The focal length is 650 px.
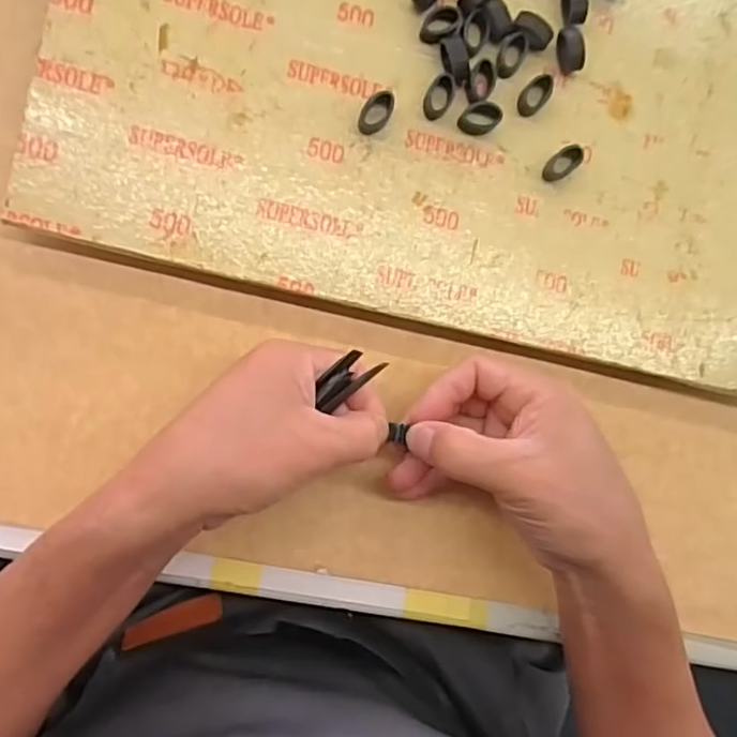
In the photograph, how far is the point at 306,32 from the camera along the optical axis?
32.9 centimetres

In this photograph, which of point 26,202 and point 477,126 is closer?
point 26,202

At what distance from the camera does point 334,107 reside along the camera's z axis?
1.083ft

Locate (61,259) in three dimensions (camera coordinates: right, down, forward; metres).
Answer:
(-0.154, -0.055, 0.325)

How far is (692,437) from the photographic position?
1.224 feet

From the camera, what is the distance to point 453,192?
1.115 ft

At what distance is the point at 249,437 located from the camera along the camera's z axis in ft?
0.843

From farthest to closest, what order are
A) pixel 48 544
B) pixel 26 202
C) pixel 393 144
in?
pixel 393 144 → pixel 26 202 → pixel 48 544

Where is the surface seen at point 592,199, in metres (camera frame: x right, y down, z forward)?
(0.123, -0.093, 0.355)

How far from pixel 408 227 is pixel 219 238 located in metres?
0.097

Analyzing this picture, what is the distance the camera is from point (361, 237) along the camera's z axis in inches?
13.06

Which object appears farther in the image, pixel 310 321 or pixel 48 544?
pixel 310 321

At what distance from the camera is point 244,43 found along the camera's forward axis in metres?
0.323

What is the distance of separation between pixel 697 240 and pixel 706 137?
0.060 m

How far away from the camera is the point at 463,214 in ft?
1.119

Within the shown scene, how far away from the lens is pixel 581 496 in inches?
10.92

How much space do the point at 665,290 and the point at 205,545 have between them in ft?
0.927

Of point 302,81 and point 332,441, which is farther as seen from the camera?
point 302,81

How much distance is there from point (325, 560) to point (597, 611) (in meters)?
0.135

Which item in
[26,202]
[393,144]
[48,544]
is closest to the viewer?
[48,544]

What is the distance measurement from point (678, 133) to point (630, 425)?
0.168 metres

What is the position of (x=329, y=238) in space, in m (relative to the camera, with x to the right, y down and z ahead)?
(-0.020, -0.066, 0.329)

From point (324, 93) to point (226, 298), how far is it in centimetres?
11.6
